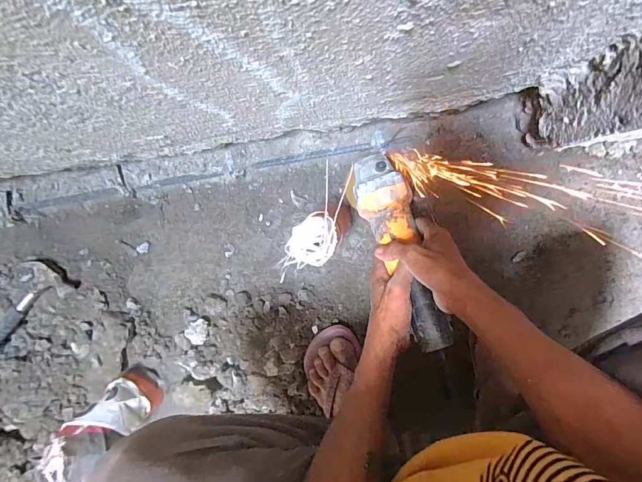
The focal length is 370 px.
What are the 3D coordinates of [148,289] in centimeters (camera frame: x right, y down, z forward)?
(-29.5, 8.5, 68.6)

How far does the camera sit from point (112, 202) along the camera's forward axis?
66.7cm

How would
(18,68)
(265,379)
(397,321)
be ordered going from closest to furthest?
(18,68) < (397,321) < (265,379)

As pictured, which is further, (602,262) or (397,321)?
(602,262)

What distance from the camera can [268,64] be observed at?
23.8 centimetres

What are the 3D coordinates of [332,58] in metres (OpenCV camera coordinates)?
(0.008, -0.116, 0.238)

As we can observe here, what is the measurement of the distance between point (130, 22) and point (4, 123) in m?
0.200

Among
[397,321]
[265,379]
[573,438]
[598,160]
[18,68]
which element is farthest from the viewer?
[265,379]

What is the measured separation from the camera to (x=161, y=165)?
0.627 m

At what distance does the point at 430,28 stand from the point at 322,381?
0.527 m

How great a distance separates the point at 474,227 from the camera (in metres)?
0.557

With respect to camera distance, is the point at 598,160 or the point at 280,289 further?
the point at 280,289

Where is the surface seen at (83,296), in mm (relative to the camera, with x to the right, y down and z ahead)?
(-401, 95, 688)

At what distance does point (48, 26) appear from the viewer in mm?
174

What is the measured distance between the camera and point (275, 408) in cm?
61.9

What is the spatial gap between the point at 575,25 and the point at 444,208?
0.352 metres

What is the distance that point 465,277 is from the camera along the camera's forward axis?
358 mm

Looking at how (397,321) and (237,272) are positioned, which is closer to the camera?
(397,321)

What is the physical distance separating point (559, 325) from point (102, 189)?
2.513 ft

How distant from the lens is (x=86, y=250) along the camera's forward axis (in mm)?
699

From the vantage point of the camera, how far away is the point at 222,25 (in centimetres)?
18.4

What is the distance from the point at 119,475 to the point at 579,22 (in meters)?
0.431

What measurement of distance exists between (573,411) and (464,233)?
0.344 m
